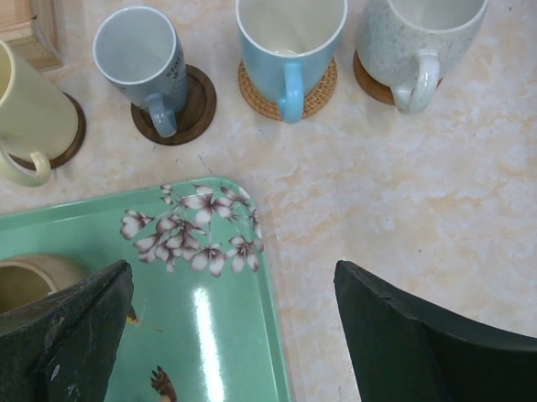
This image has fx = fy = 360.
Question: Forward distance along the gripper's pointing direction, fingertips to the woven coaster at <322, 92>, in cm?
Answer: 25.0 centimetres forward.

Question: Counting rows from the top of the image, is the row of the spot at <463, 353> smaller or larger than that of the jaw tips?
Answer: The row number is larger for the spot at <463, 353>.

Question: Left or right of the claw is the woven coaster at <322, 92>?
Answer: The woven coaster at <322, 92>? right.

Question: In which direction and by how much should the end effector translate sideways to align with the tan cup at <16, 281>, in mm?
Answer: Should be 185 millimetres to the left.

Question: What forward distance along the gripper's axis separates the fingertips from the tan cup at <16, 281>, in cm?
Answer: About 7.3 centimetres.

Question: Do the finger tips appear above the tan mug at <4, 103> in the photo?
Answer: No.

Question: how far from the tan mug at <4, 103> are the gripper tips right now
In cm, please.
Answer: roughly 24.9 centimetres

